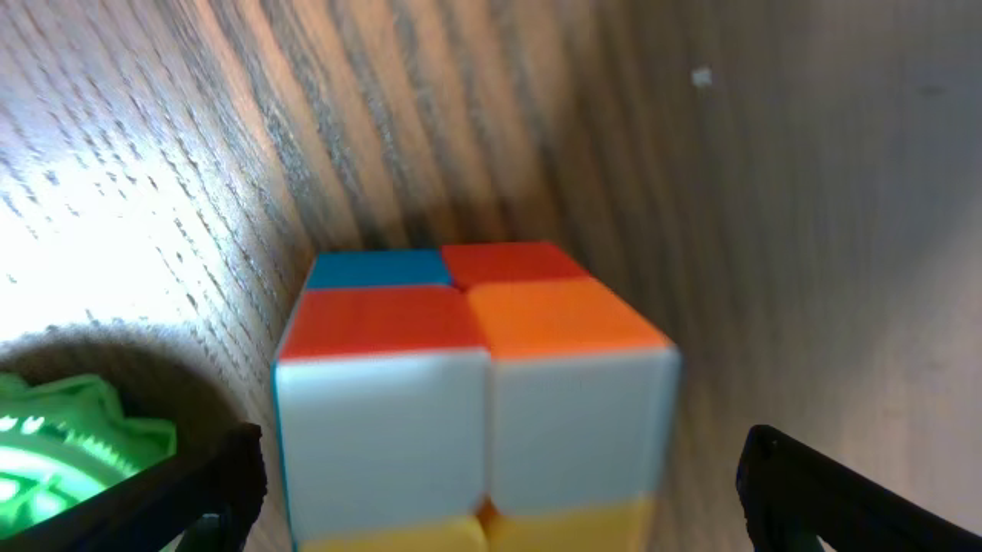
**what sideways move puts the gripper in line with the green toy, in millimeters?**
68 to the left

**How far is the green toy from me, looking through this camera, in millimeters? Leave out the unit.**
81

